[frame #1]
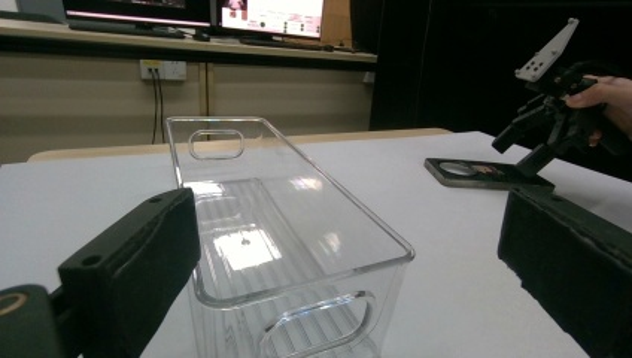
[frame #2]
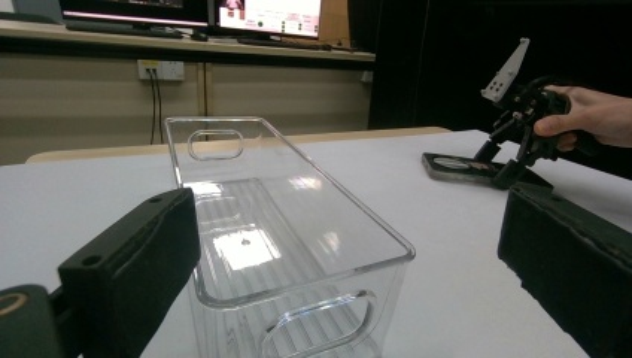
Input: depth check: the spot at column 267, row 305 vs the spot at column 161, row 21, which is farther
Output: That would be the spot at column 161, row 21.
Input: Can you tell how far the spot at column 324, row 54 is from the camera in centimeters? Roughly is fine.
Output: Roughly 145 centimeters.
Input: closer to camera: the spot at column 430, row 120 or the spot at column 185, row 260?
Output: The spot at column 185, row 260 is nearer.
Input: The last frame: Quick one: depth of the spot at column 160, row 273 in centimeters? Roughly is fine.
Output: Somewhere near 7 centimeters.
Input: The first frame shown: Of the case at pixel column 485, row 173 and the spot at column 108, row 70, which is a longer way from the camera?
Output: I think the spot at column 108, row 70.
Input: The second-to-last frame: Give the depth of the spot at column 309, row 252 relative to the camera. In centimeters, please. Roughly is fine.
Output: It's 26 centimeters away.
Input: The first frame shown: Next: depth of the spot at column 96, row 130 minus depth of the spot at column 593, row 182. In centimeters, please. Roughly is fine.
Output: Something like 79 centimeters.
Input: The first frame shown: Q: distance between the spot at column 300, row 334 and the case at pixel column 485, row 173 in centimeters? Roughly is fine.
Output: ~37 centimeters
